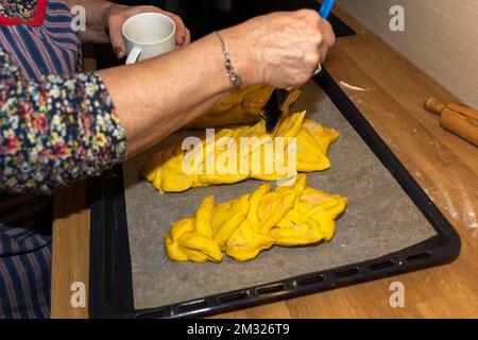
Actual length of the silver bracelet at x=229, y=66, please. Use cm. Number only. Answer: 6.5
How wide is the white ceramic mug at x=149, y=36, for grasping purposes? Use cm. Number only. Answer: 7.0
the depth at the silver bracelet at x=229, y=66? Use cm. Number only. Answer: 80.4
